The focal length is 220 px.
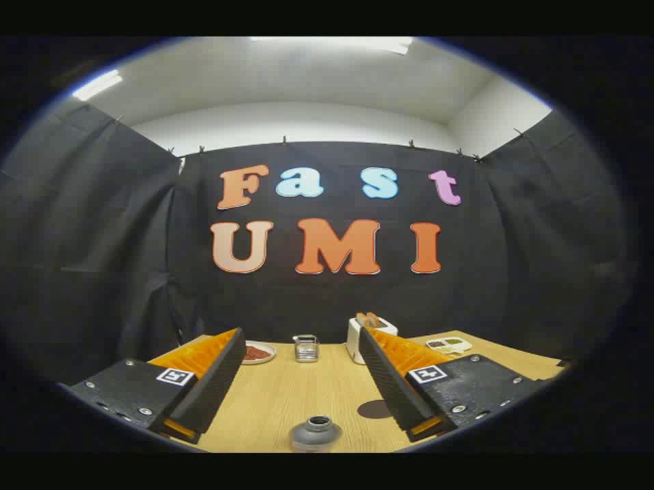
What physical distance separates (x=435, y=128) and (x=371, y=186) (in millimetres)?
1240

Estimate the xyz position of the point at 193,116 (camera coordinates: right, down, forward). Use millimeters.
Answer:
(-940, -1137, 1171)

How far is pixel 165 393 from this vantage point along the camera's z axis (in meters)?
0.043

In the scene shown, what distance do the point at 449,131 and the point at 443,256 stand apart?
4.892ft

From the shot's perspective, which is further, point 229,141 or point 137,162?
point 229,141

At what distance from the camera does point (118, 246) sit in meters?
0.589

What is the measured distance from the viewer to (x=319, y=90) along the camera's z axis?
1224 millimetres

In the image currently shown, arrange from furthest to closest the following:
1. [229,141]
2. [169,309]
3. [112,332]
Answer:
[229,141], [169,309], [112,332]

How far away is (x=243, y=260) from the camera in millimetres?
872

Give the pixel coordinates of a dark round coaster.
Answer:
(373, 409)

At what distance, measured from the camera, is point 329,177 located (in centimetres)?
93.0

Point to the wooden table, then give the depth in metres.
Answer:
[289,395], 0.430 metres

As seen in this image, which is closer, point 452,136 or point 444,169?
point 444,169

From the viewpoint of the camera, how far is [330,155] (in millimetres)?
950

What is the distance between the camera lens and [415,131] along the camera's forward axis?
1398mm

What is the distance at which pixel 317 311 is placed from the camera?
2.745 feet

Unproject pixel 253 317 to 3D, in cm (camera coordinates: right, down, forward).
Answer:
(-29.6, 34.2, 83.3)

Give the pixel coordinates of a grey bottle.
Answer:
(317, 433)

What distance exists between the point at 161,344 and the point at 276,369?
1.995 ft

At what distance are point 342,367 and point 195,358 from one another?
62.3 cm

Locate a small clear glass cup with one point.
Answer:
(305, 347)

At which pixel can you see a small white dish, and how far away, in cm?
(449, 345), 64.8 cm
